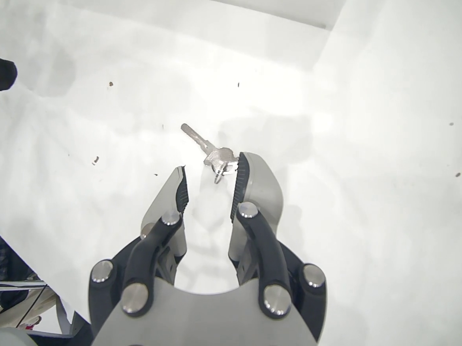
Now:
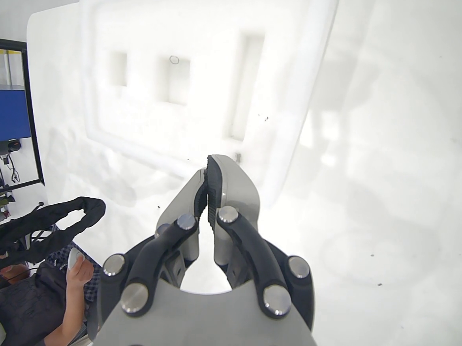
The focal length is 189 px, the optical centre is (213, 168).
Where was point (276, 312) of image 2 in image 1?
on the gripper
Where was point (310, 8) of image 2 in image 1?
out of view
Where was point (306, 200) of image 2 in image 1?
[360, 42]
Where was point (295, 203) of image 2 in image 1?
[344, 47]
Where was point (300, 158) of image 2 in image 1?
out of view
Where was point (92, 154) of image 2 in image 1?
[24, 18]
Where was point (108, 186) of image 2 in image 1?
[31, 64]
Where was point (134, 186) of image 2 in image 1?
[74, 54]
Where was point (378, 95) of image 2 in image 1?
out of view
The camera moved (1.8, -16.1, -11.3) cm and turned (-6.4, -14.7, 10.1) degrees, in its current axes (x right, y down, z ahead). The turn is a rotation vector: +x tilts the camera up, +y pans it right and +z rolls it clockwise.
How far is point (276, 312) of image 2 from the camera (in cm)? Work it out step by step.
Match in image 1: it moves with the camera, so can't triangulate
Estimated depth ≈ 5.2 cm
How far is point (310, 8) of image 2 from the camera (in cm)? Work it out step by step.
Match in image 1: out of view, so can't triangulate
Estimated depth ≈ 12.6 cm
